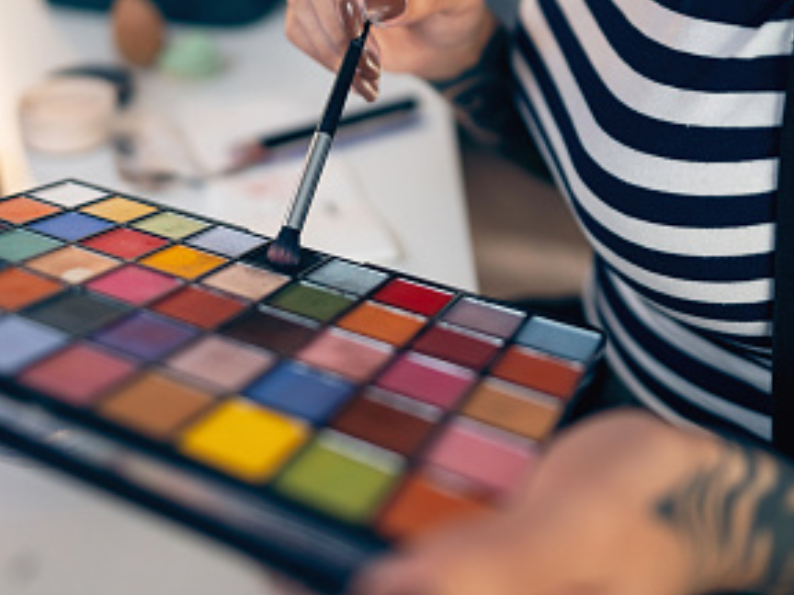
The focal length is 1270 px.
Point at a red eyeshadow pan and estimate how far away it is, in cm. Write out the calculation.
Location: (78, 373)
Edge pixels: (20, 378), (133, 367)
Apparent size = sqrt((133 - 20)**2 + (378 - 367)**2) = 114 px
True size ~ 2.9 cm
Depth = focal length * true size / apparent size = 1270 * 2.9 / 114 = 32.3 cm
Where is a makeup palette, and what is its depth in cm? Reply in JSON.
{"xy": [191, 364], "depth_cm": 33.4}
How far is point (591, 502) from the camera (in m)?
0.279
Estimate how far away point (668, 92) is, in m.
0.419
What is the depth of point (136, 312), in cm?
35.7
